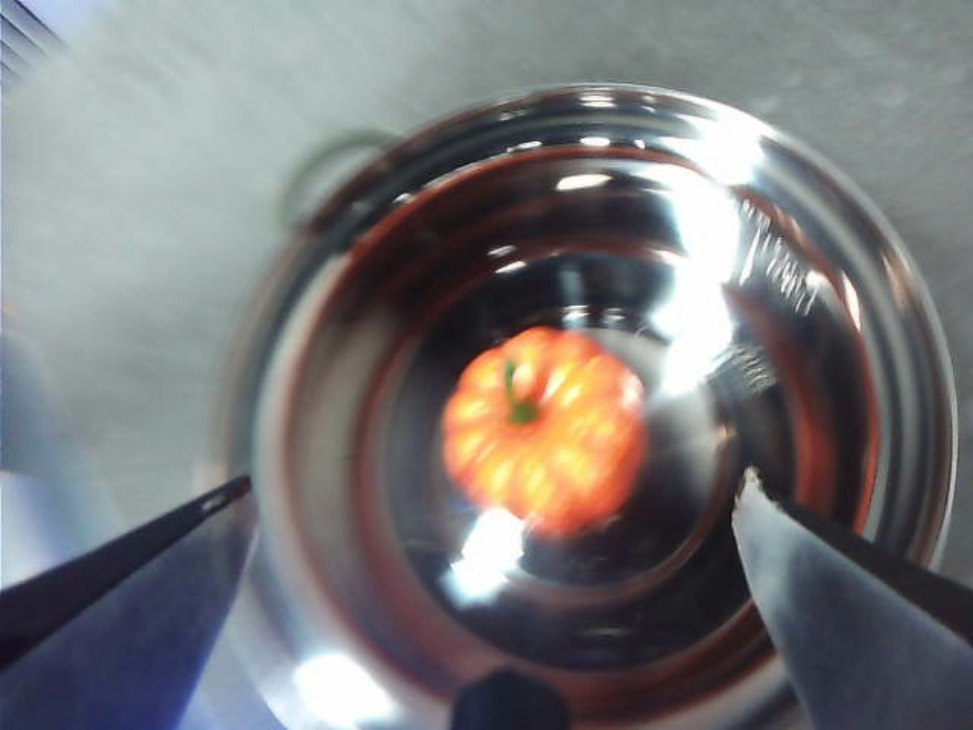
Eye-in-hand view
1. Which way, and how far, should the hand shift sideways to be centered on the orange pumpkin at pixel (545, 428) in centimetres?
1.7 cm right
2. How much reach is still needed along the approach axis to get level with the orange pumpkin at pixel (545, 428) in centimetres?
Roughly 10.8 cm
